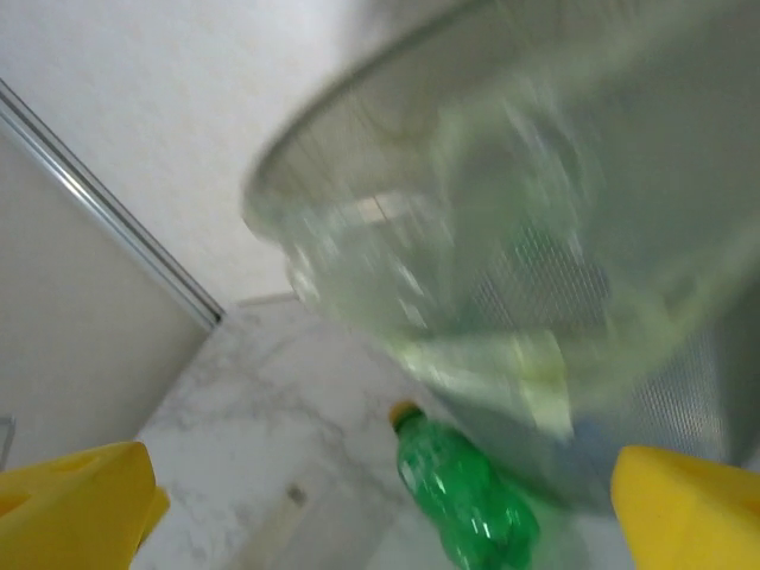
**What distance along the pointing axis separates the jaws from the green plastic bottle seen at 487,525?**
About 13.1 cm.

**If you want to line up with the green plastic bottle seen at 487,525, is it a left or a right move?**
Right.

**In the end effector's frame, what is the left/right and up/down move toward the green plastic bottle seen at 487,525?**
6.5 cm to the right; 18.1 cm down.

